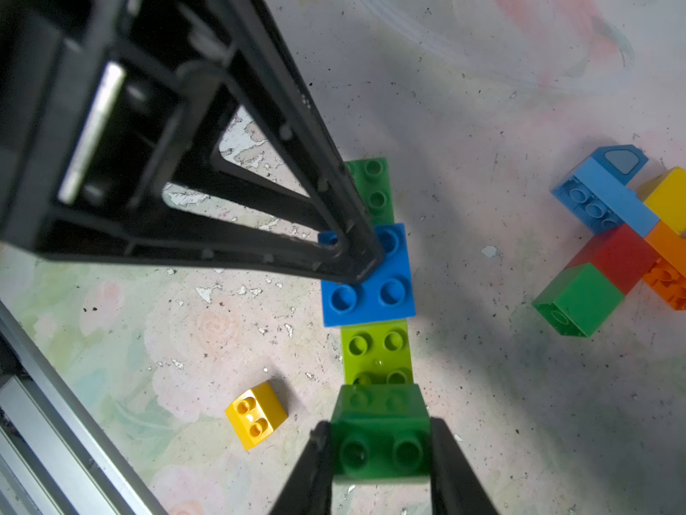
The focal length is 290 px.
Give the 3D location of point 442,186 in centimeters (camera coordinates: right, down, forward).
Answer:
(8.8, -5.7, 24.5)

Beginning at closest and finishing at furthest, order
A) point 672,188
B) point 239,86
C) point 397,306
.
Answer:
point 239,86, point 397,306, point 672,188

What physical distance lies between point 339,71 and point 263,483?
0.33m

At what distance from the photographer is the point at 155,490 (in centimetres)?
23.0

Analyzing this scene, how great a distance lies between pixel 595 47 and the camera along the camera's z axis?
0.25m

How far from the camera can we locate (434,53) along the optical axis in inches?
10.69

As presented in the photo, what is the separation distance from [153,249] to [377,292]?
2.49 inches

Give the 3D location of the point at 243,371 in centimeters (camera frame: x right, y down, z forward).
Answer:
(-7.7, 8.5, 23.7)

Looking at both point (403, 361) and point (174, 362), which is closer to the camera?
point (403, 361)

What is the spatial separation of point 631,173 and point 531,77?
0.395 ft

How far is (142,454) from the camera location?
0.24 meters

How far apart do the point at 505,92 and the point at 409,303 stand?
0.839ft

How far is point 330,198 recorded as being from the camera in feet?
0.27

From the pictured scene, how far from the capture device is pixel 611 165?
198 mm

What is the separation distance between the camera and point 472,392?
21.0cm

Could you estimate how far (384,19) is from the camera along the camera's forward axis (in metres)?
0.29

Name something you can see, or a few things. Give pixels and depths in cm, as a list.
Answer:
- blue brick (377, 297): 9.8 cm
- green brick (381, 413): 8.9 cm
- yellow brick (254, 415): 20.6 cm
- lime brick (377, 352): 11.6 cm

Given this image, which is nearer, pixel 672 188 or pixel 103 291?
pixel 672 188
